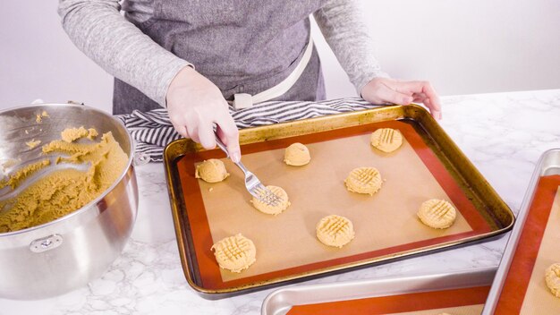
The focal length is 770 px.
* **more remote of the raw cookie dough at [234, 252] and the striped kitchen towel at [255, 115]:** striped kitchen towel
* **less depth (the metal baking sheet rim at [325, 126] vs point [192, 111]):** point [192, 111]
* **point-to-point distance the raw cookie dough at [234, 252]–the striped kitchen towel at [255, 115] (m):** 0.30
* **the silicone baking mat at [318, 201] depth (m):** 1.07
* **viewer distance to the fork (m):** 1.07
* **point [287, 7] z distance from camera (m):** 1.19
